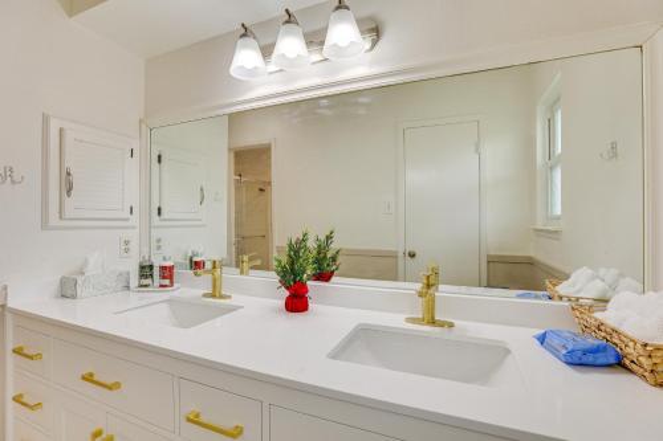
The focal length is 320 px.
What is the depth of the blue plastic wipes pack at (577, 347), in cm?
72.9
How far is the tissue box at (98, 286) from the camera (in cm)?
140.9
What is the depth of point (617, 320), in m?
0.756
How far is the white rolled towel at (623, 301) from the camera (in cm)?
79.7
